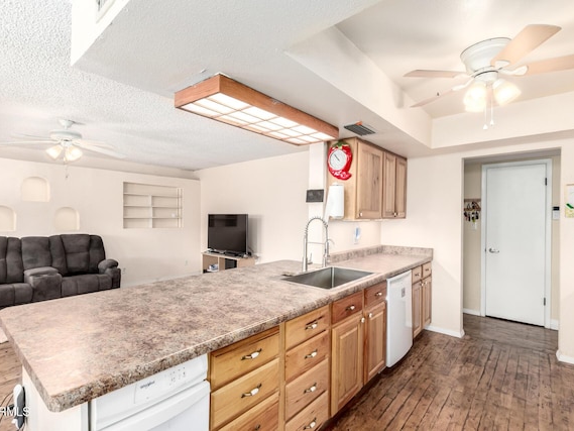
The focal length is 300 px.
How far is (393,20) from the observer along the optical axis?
1.63 metres

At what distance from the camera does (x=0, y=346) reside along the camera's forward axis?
3008 millimetres

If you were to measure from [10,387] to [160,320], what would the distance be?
212 cm

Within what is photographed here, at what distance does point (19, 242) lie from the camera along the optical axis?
4.18 meters

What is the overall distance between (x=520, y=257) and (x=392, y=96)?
296 centimetres

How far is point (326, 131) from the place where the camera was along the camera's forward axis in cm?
235

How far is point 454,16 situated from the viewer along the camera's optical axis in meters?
1.59

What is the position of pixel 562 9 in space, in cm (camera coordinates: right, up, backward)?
(141, 105, -155)

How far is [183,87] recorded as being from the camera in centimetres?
170

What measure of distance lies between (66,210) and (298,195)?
156 inches

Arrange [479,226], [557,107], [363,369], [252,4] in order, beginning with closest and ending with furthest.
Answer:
[252,4] < [363,369] < [557,107] < [479,226]

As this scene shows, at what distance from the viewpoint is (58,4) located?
1367mm

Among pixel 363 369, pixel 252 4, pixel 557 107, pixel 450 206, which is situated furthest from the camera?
pixel 450 206

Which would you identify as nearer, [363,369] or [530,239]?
[363,369]

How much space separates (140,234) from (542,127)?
5.86 metres

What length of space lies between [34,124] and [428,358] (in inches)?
182

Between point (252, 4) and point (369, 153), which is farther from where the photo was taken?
point (369, 153)

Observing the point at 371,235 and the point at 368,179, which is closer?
the point at 368,179

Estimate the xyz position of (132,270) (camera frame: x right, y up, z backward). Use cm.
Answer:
(-283, -100, -540)

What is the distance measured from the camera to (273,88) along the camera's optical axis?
5.68 feet

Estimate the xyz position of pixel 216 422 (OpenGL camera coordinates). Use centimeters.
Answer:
(-28, -83, -119)

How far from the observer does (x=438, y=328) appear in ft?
11.6

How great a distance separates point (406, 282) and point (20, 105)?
3.76m
